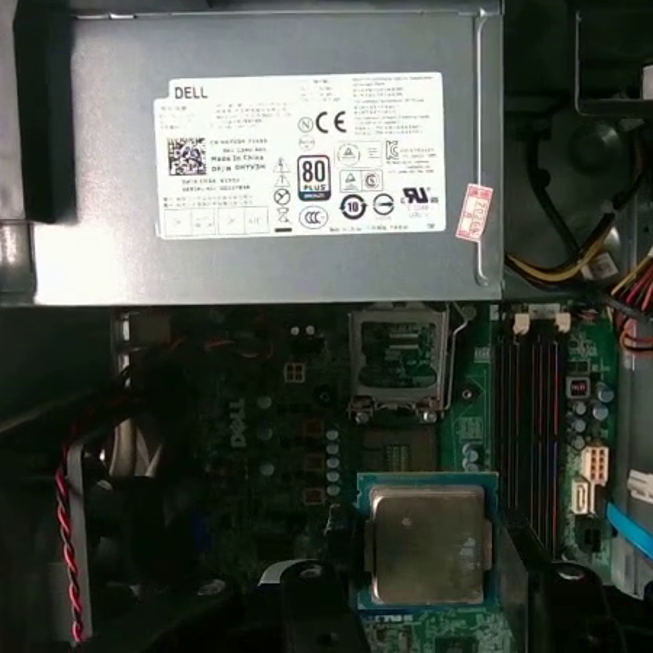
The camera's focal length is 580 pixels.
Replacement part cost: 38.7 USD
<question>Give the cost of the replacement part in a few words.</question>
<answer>38.7 USD</answer>
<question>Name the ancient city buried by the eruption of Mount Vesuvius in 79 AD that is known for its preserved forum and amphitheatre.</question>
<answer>Pompeii</answer>
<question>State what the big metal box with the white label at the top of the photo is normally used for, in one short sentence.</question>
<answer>It supplies electrical power to the parts of a computer.</answer>
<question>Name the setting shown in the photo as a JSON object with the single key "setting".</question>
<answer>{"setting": "inside of an open desktop computer"}</answer>
<question>Along its longest axis, how long is the grey power supply @ (260, 160)? (in centimetres) Roughly is fine. Tell me briefly.</question>
<answer>12 cm, roughly.</answer>
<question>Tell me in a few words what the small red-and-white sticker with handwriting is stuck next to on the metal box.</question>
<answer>The large white label</answer>
<question>Could you check which is nearer to the camera, the cpu @ (427, 543) or the green motherboard @ (274, 405)? Tell me briefly.</question>
<answer>The cpu, I think.</answer>
